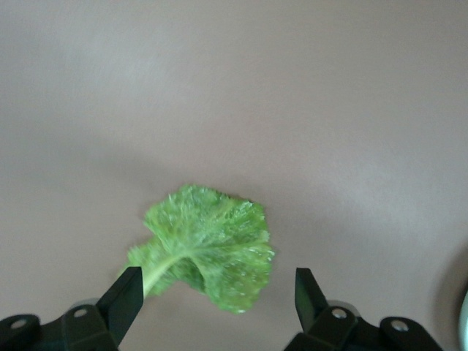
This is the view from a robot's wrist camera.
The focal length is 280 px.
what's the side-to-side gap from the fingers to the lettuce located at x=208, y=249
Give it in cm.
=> 1.6 left
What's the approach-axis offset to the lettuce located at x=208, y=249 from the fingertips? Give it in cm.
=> 10.6
